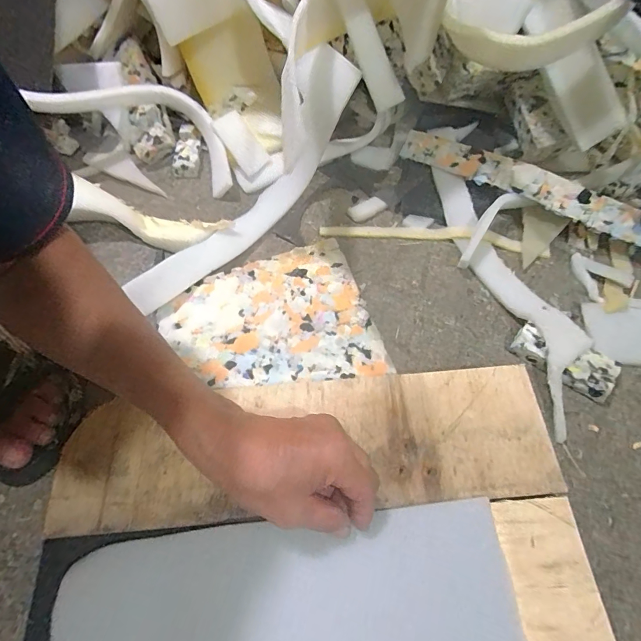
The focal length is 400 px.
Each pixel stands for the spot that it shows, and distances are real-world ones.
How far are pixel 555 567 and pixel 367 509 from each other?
5.77 inches

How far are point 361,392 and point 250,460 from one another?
0.14 metres

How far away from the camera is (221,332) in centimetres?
42.4

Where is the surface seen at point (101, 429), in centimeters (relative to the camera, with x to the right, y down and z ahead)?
(-19.5, 9.7, 35.4)

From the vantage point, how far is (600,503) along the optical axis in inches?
14.65

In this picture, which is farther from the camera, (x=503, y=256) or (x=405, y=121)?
(x=405, y=121)

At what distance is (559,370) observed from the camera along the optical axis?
1.358 feet

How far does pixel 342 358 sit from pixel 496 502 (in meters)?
0.18

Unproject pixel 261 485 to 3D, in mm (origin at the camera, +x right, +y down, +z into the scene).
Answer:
(-37, 104, 250)

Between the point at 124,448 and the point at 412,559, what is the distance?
25.1cm

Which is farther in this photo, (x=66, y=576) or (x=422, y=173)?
(x=422, y=173)

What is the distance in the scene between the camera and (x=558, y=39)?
39.3 cm

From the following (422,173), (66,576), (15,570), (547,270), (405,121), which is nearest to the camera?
(66,576)

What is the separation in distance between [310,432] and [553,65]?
0.46 meters

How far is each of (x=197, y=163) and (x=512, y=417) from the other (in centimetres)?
52.4

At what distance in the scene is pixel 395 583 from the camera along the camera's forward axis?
0.29 metres

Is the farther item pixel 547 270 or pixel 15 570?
pixel 547 270

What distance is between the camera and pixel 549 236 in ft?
1.66

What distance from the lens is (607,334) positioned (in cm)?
45.1

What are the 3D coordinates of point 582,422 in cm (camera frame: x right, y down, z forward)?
(26.8, 10.4, 40.7)

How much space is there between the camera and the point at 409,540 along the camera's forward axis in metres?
0.30

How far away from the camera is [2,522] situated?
0.37 m

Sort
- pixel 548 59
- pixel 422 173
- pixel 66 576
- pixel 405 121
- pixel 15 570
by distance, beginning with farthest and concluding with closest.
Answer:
1. pixel 405 121
2. pixel 422 173
3. pixel 548 59
4. pixel 15 570
5. pixel 66 576
